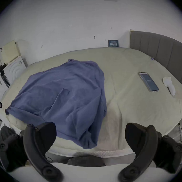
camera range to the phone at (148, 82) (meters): 0.258
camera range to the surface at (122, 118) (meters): 0.177
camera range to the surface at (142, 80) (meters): 0.276
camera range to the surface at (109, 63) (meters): 0.420
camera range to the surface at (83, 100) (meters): 0.237
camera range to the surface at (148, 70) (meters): 0.321
